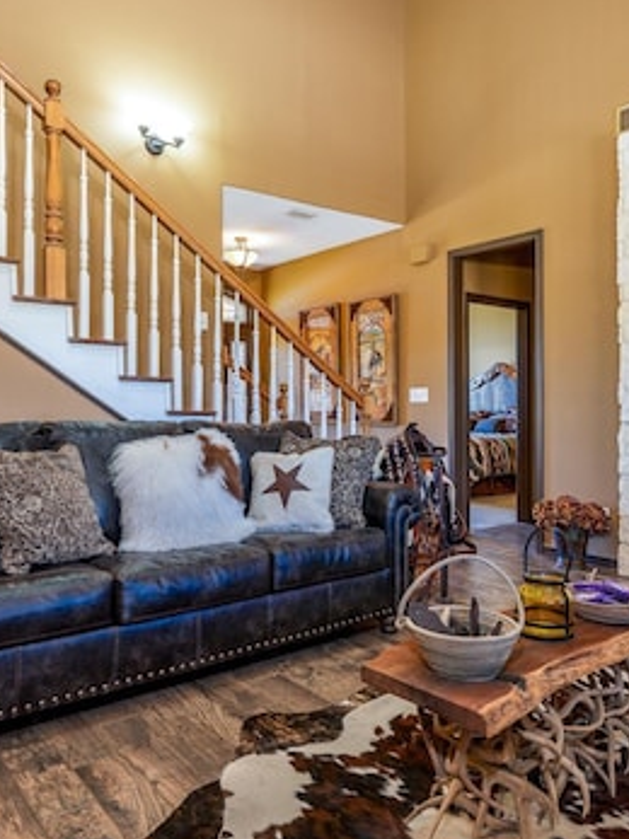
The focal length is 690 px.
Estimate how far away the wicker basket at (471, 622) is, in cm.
154.6
